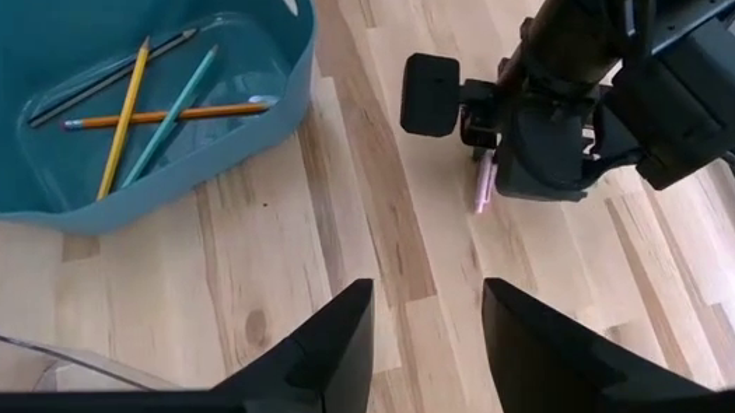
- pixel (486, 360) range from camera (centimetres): 37
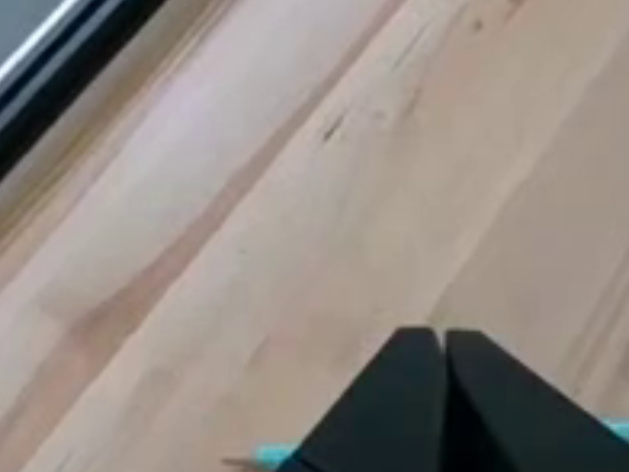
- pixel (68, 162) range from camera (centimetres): 43
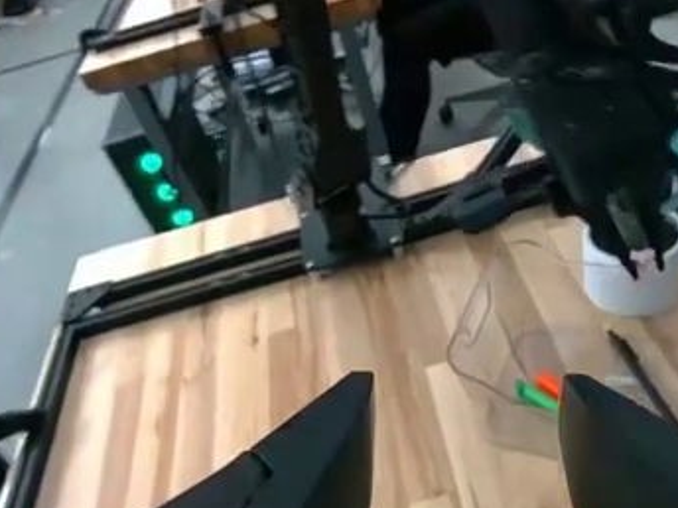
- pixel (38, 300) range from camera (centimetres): 268
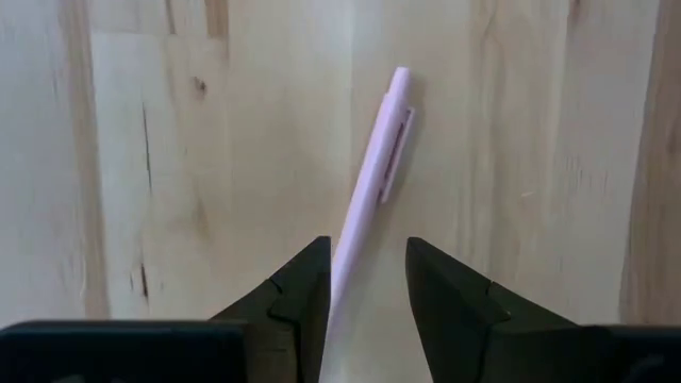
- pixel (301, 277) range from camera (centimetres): 8
